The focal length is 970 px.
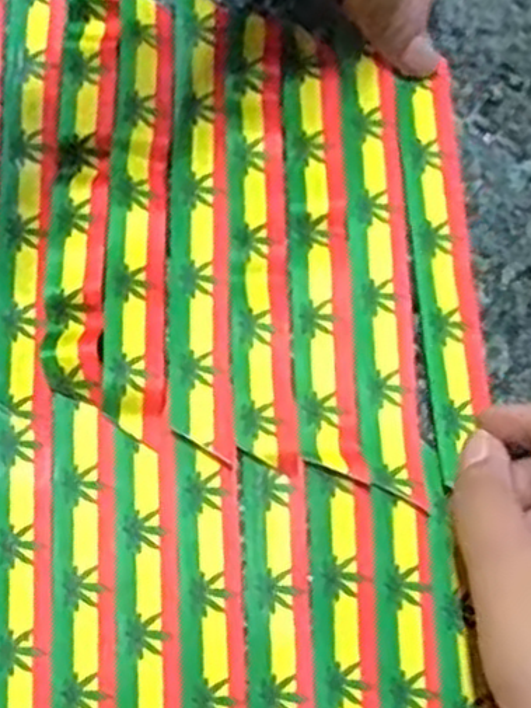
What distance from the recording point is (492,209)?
1.171 ft

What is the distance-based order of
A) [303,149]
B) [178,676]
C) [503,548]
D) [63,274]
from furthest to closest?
[303,149]
[63,274]
[178,676]
[503,548]

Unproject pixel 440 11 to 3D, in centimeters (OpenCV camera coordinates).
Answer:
(6.3, -12.4, 38.6)

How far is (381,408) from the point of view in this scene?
0.32 m

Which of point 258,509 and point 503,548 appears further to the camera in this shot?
point 258,509

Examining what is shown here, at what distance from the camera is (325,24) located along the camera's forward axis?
1.239 feet

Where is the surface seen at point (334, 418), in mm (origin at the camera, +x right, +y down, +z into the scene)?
(22, 21, 319)

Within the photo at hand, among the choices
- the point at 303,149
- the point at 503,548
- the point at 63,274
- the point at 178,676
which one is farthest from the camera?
the point at 303,149

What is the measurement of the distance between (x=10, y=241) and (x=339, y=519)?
146 millimetres

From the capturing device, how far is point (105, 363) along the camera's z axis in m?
0.31

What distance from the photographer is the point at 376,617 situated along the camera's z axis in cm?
29.7

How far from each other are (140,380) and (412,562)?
0.10 metres

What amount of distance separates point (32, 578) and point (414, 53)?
0.23 metres

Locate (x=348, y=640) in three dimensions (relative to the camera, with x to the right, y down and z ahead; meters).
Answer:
(0.026, 0.088, 0.294)

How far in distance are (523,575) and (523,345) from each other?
0.11 m

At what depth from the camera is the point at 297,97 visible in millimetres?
362

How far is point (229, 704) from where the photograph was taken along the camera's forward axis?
0.28 meters

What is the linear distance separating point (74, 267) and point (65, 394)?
0.04m

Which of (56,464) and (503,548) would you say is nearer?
(503,548)

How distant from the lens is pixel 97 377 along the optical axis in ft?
1.02

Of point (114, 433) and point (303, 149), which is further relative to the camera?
point (303, 149)

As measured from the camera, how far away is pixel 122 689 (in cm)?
28.2

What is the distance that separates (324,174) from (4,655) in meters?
0.20
